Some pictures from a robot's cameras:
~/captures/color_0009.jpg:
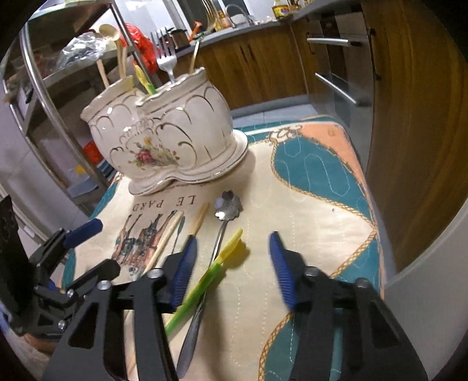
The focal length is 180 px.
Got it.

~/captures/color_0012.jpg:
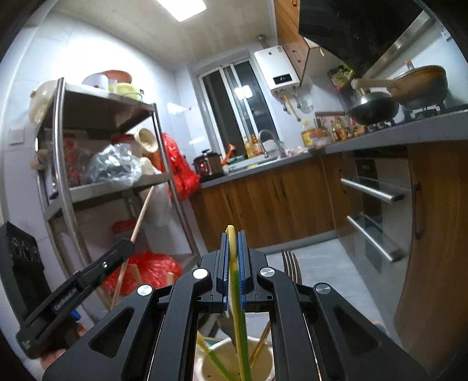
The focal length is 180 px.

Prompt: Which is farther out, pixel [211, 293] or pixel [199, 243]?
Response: Looks like pixel [199, 243].

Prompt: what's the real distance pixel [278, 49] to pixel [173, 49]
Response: Roughly 120.3 centimetres in a straight line.

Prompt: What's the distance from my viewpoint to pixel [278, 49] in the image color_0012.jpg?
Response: 150.7 centimetres from the camera.

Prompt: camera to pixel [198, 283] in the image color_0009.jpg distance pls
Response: Roughly 12.1 centimetres.

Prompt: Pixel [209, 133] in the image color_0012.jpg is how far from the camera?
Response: The camera is 201.3 centimetres from pixel [209, 133] in the image color_0012.jpg.

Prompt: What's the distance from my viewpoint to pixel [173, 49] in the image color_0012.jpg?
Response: About 151.8 centimetres from the camera.

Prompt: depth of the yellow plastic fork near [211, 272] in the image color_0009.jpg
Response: I'd say 12.5 centimetres.

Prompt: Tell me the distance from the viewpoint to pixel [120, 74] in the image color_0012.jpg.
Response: 62.4 centimetres from the camera.

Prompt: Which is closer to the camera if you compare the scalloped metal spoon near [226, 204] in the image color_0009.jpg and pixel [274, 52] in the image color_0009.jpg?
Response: That would be the scalloped metal spoon near [226, 204] in the image color_0009.jpg.

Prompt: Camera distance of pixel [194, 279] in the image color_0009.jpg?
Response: 13.4 centimetres.

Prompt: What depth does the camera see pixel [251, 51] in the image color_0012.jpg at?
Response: 173.6 centimetres from the camera.

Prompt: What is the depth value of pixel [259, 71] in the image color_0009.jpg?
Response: That's 121.2 centimetres.

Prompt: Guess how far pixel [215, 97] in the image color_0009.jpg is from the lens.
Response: 15.3 centimetres from the camera.

